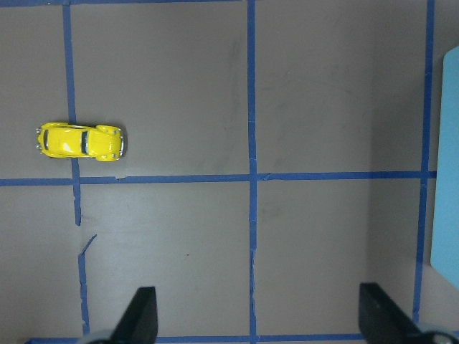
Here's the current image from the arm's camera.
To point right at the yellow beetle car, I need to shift 23.0cm to the left and 7.4cm up.
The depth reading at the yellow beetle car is 42.4cm.
